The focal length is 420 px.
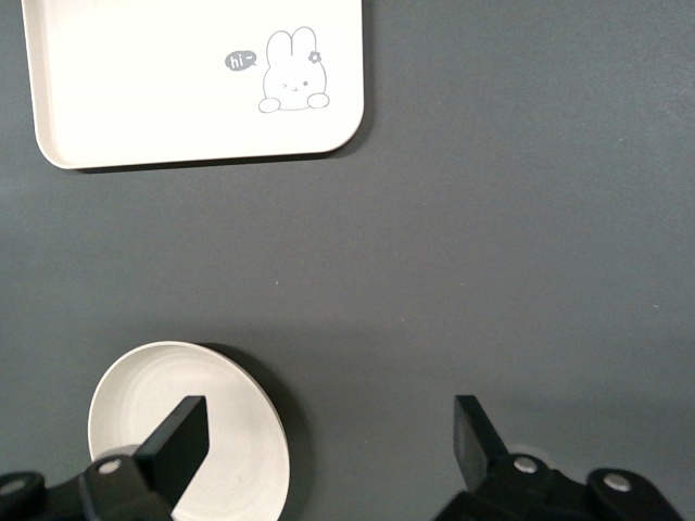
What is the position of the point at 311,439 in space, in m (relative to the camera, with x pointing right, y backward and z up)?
(-0.034, -0.363, -0.153)

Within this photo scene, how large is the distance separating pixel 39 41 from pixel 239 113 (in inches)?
8.16

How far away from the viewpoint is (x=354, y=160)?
0.329m

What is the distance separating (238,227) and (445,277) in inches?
6.96

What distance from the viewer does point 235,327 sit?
14.48 inches

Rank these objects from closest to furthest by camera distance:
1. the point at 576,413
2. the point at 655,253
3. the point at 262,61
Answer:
the point at 655,253 < the point at 576,413 < the point at 262,61

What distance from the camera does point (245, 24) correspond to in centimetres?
33.5

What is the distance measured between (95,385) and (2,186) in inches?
8.53

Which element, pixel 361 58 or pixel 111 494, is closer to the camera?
pixel 111 494

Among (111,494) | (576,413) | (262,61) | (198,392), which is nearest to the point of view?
(111,494)

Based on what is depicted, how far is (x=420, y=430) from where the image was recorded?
1.113 feet

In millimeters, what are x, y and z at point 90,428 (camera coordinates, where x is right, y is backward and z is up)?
(-237, -379, -151)

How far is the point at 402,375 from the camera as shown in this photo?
0.338 m

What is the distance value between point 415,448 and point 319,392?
91mm

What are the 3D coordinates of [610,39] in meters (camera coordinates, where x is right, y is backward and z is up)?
(0.176, -0.281, 0.150)

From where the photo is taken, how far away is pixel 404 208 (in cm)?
32.4

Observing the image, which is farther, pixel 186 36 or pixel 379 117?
pixel 186 36

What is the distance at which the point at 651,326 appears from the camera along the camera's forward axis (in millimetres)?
294

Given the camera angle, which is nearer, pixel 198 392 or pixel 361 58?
pixel 361 58

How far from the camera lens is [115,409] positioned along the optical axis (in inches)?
15.21

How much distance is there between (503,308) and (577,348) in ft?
0.195

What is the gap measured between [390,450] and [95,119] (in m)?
0.389

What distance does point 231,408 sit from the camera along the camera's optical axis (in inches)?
14.56
